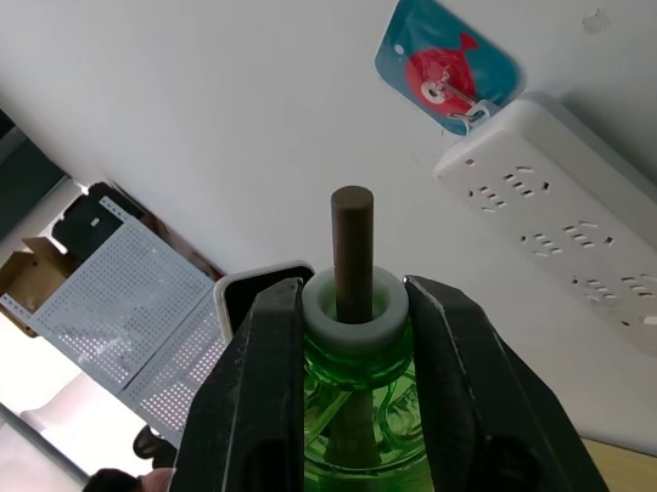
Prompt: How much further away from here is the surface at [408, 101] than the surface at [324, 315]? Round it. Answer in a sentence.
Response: The distance from the camera to the surface at [408, 101] exceeds that to the surface at [324, 315] by 0.21 metres.

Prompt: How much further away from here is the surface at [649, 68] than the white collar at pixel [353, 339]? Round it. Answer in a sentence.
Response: The distance from the camera to the surface at [649, 68] exceeds that to the white collar at pixel [353, 339] by 0.11 metres.

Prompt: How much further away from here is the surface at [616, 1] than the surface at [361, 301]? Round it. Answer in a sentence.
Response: The distance from the camera to the surface at [616, 1] exceeds that to the surface at [361, 301] by 0.09 metres.

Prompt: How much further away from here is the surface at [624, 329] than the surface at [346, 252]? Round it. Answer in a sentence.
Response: The distance from the camera to the surface at [624, 329] exceeds that to the surface at [346, 252] by 0.21 metres.

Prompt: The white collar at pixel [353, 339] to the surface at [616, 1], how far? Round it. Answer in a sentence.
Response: The Euclidean distance from the white collar at pixel [353, 339] to the surface at [616, 1] measures 0.18 metres.

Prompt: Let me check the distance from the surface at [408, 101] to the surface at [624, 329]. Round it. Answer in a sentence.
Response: The segment joining the surface at [408, 101] and the surface at [624, 329] has a length of 0.19 metres.

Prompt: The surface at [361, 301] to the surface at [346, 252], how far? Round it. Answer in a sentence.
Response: Between the surface at [361, 301] and the surface at [346, 252], the distance is 0.01 metres.

